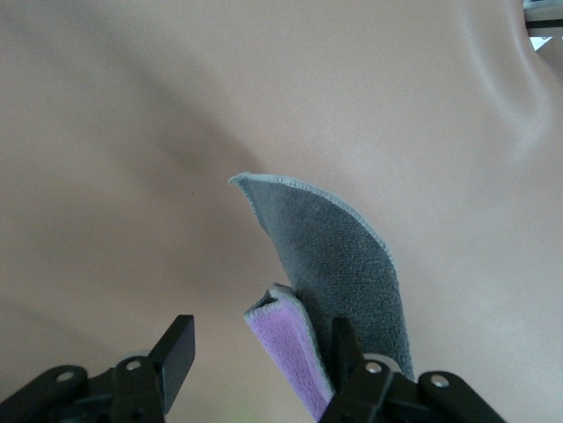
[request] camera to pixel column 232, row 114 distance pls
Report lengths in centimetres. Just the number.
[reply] 41.9
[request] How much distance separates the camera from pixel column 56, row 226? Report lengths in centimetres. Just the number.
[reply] 44.8
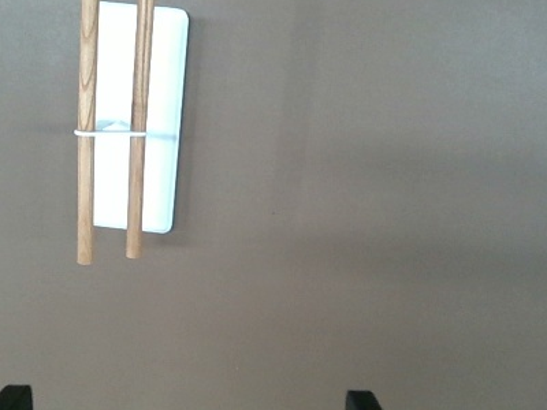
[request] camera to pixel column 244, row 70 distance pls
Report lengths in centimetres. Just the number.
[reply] 56.1
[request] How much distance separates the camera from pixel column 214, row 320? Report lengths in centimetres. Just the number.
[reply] 62.2
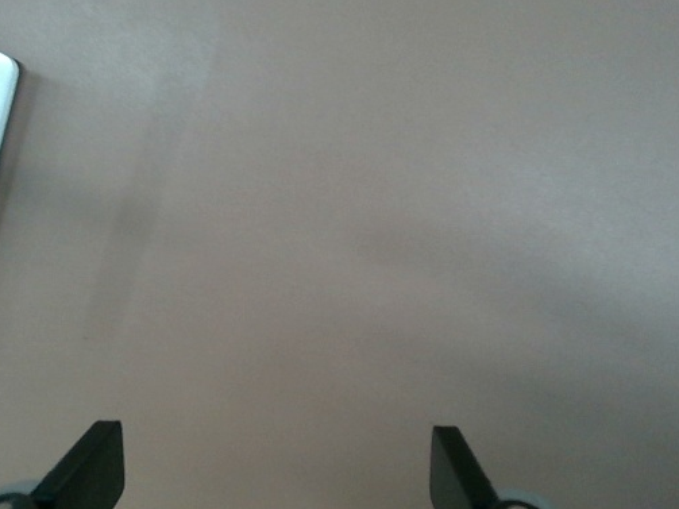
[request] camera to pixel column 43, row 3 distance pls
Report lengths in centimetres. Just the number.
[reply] 39.1
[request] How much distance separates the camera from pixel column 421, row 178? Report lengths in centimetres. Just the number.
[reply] 42.5
